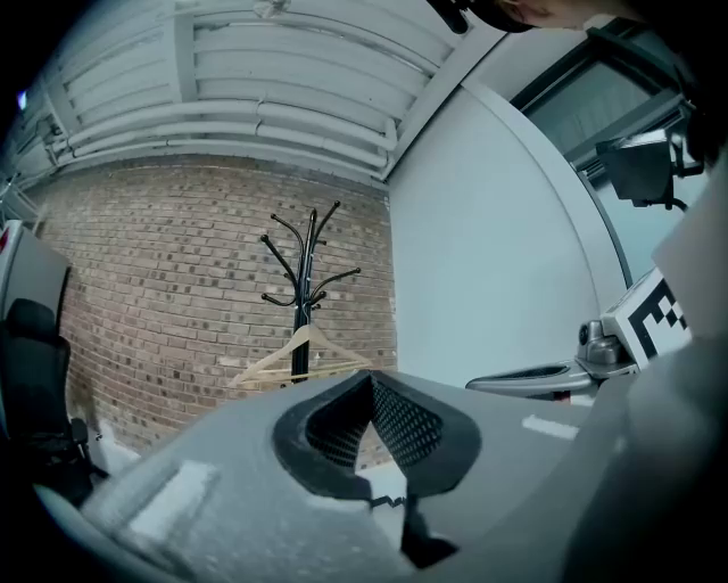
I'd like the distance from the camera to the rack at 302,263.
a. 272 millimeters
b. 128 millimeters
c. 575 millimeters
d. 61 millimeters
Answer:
c. 575 millimeters
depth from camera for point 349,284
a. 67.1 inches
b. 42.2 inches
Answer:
b. 42.2 inches
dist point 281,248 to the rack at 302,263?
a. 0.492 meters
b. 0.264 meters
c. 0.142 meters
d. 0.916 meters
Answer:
a. 0.492 meters
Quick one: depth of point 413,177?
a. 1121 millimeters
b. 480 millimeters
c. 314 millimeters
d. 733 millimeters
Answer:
a. 1121 millimeters
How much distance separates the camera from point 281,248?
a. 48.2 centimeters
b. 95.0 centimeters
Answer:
b. 95.0 centimeters
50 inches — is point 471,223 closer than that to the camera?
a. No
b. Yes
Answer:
b. Yes
